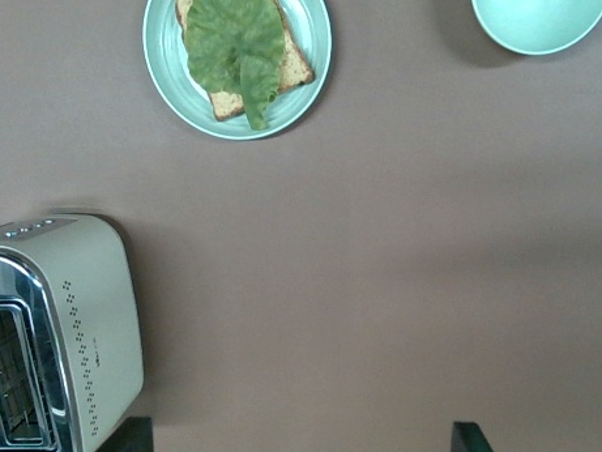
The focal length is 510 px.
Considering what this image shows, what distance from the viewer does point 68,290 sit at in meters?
0.488

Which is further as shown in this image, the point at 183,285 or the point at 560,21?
the point at 183,285

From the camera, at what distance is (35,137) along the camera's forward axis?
61.6 cm

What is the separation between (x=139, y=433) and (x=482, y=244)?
515 millimetres

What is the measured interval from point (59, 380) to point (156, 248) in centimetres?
19.8

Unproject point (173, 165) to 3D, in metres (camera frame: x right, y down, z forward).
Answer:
(-0.148, -0.070, 0.606)

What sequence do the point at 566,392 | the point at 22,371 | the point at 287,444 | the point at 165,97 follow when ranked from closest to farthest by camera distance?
the point at 22,371 → the point at 165,97 → the point at 566,392 → the point at 287,444

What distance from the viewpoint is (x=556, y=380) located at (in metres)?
0.607

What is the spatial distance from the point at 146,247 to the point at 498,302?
0.433 metres

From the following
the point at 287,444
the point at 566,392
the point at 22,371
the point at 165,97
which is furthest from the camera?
the point at 287,444

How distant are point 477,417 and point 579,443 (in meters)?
0.141

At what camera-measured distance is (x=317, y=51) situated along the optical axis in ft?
1.809

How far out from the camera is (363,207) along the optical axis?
591 millimetres

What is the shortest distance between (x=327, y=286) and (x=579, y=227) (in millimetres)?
304

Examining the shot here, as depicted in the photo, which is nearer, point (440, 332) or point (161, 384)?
point (440, 332)

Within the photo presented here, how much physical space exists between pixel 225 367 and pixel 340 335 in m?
0.157

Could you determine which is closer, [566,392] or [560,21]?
[560,21]

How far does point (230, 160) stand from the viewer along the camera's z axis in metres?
0.598

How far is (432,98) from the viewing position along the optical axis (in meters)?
0.559

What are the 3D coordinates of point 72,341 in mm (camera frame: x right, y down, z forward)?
(-216, 110, 487)

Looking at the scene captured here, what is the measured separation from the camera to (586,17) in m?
0.487

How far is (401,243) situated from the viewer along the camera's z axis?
59.4 cm

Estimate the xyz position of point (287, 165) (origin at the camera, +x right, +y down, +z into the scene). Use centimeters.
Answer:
(-1.4, -6.9, 59.2)
